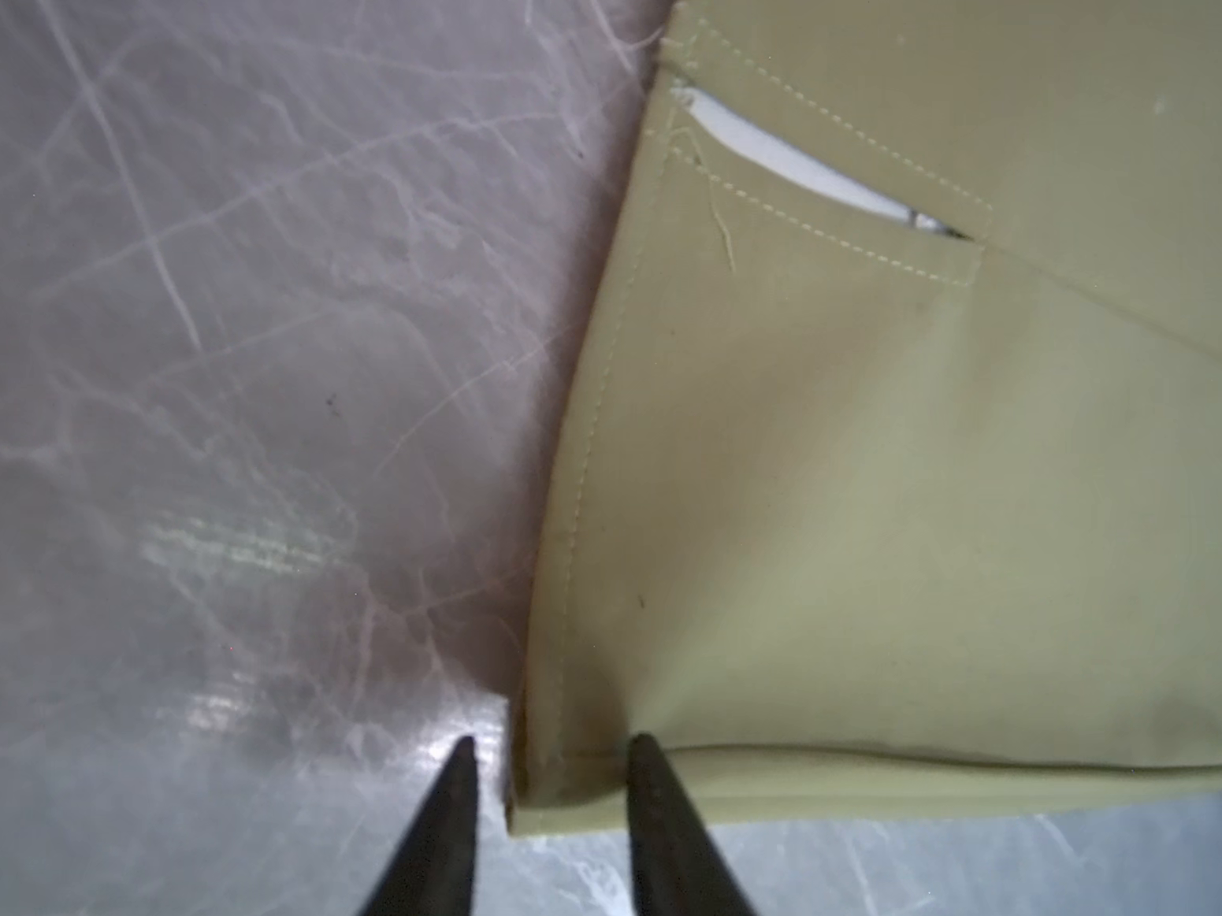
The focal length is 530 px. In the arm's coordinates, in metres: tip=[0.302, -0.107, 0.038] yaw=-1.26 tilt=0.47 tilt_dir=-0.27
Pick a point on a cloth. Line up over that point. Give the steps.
Cloth: pixel (934, 556)
Where the gripper would land: (534, 704)
Gap right in the image ≈ 0.095 m
Gap up in the image ≈ 0.026 m
Image right, in the arm's axes = (cos(yaw), sin(yaw)) = (cos(-1.26), sin(-1.26)) = (0.306, -0.952)
Image up, in the arm's axes = (-sin(yaw), cos(yaw)) = (0.952, 0.306)
Move = gap right · image right + gap up · image up = 0.095 · (0.306, -0.952) + 0.026 · (0.952, 0.306) = (0.054, -0.082) m
Target = tip + move = (0.302, -0.107) + (0.054, -0.082) = (0.356, -0.189) m
Length of the move = √(0.054² + (-0.082)²) = 0.098 m
Lined up to begin with (within 0.02 m)? 0.098 ≥ 0.02, so no
